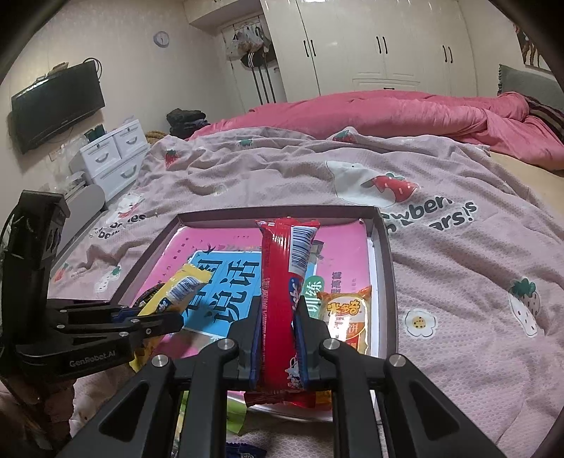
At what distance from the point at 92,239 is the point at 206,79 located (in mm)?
2847

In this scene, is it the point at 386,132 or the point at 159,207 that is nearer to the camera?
the point at 159,207

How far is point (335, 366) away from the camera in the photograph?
0.217ft

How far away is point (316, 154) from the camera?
42.9 centimetres

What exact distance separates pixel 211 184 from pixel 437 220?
0.407m

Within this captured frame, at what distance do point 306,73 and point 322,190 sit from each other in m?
2.385

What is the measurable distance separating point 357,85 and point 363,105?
1901 millimetres

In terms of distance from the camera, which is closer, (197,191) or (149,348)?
(149,348)

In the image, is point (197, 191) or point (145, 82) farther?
point (145, 82)

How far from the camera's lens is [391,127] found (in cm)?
49.1

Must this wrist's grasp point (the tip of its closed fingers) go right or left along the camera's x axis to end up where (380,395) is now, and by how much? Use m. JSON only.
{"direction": "right", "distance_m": 0.035}

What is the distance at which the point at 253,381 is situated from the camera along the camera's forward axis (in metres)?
0.063

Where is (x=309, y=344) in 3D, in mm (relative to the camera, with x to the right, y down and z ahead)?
(12, 38, 77)

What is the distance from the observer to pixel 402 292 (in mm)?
180

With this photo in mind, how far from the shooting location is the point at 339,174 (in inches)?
12.67

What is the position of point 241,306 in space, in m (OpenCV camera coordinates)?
(-0.038, 0.060, 0.208)

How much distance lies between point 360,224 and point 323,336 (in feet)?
0.638

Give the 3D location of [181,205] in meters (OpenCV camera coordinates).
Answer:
(-0.199, -0.082, 0.404)

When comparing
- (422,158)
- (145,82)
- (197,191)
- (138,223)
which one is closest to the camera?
(422,158)

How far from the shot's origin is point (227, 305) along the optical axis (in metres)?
0.212

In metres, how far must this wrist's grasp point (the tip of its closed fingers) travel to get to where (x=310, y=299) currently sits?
0.077

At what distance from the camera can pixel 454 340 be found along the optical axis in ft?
0.406

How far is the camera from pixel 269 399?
89mm

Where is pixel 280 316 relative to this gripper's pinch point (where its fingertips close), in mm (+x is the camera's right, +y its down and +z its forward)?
(0, -3, -31)

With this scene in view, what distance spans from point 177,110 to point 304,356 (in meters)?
2.477

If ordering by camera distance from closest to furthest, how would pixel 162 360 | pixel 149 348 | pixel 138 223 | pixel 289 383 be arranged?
pixel 162 360 < pixel 289 383 < pixel 149 348 < pixel 138 223

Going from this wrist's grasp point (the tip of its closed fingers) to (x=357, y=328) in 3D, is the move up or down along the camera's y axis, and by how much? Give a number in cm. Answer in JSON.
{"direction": "down", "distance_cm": 2.2}
